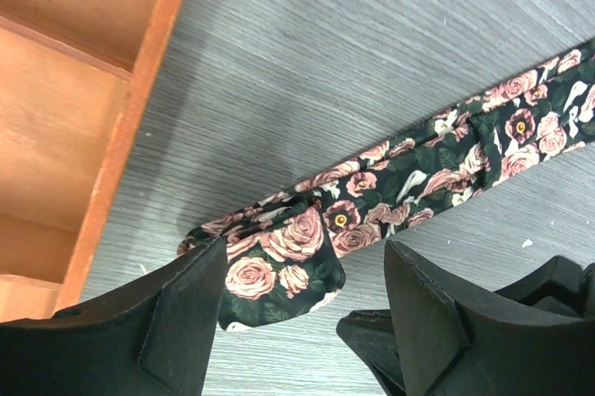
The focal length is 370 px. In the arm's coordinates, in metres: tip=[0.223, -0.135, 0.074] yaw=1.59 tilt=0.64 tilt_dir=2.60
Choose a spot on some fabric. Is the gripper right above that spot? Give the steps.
Fabric: at (555, 109)
Going straight down, the gripper lands at: (290, 232)
Offset right in the picture ≈ 0.196 m
Offset up in the picture ≈ 0.046 m
Picture right, in the arm's axes = (cos(yaw), sin(yaw)) = (cos(1.59), sin(1.59)) = (-0.019, 1.000)
Picture up, in the arm's axes = (-sin(yaw), cos(yaw)) = (-1.000, -0.019)
Move = offset right · picture right + offset up · picture up = 0.196 · (-0.019, 1.000) + 0.046 · (-1.000, -0.019) = (-0.050, 0.195) m
Goal = tip + move = (0.223, -0.135) + (-0.050, 0.195) = (0.173, 0.060) m
Distance to move = √((-0.050)² + 0.195²) = 0.201 m
Lined up (within 0.02 m)? 0.201 ≥ 0.02, so no
